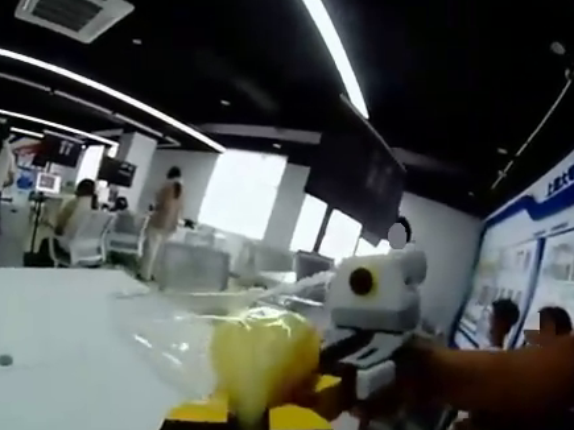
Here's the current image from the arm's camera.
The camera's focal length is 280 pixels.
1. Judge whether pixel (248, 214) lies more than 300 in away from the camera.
no
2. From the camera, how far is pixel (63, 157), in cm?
I'd estimate 233.3 cm.
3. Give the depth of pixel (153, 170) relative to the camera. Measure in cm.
I'd say 556.2 cm.
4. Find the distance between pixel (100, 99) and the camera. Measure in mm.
Its depth is about 3797 mm.
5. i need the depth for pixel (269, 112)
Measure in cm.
367.2 cm from the camera.
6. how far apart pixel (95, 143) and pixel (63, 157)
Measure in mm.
Approximately 3223 mm.
